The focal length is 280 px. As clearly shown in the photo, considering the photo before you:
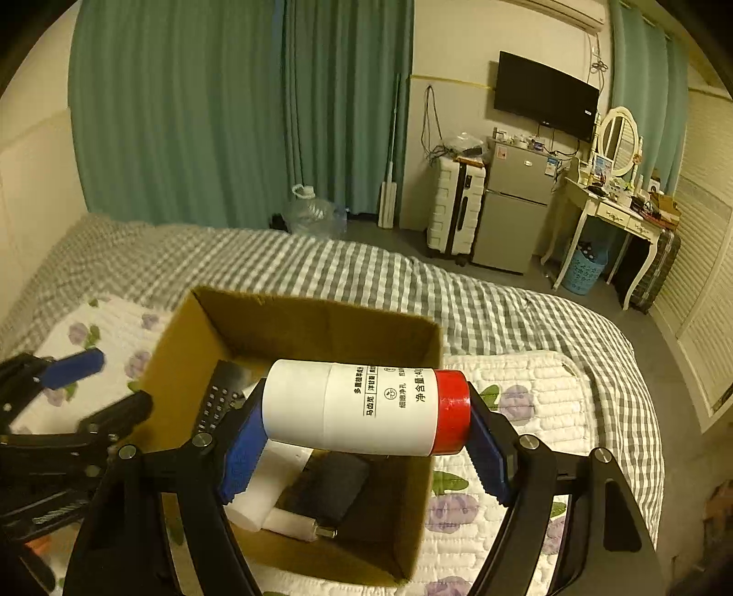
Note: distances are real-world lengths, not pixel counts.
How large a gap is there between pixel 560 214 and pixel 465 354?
1835 mm

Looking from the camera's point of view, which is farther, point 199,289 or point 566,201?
point 566,201

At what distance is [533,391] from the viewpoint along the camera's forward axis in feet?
0.83

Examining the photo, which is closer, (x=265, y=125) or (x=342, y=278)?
(x=342, y=278)

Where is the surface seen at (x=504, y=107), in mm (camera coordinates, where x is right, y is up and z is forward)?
(873, 1265, 1290)

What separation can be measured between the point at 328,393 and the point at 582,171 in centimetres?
198.7

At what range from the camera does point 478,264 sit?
1.74 m

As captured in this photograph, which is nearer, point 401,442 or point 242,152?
point 401,442

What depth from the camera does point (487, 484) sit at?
2.67 inches

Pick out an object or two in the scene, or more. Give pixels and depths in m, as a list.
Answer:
- red cap [452, 412]: 0.091 m
- box [321, 321]: 0.225 m

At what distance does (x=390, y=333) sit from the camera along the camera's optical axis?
0.22 metres

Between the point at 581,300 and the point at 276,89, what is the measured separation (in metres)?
2.58

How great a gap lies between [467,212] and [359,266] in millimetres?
1348

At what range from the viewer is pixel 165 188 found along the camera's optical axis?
97.0cm

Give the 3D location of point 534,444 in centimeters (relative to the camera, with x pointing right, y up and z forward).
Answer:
(5.0, -4.0, 6.5)

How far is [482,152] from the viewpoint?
1.31 meters

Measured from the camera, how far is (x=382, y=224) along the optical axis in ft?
6.92

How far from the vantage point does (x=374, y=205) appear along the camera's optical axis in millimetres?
2097
